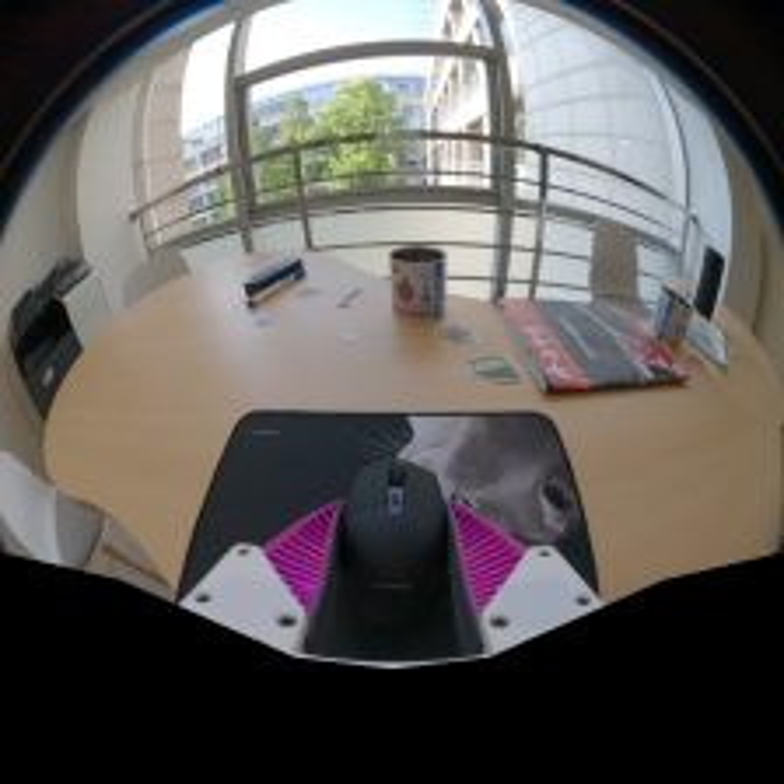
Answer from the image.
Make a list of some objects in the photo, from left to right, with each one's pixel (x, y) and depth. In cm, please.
1. pen cup: [418, 274]; 35.4 cm
2. small sticker: [453, 334]; 37.3 cm
3. small sticker: [495, 365]; 32.4 cm
4. black mouse pad: [512, 470]; 22.2 cm
5. red and black magazine: [568, 344]; 33.9 cm
6. white chair: [614, 253]; 103.6 cm

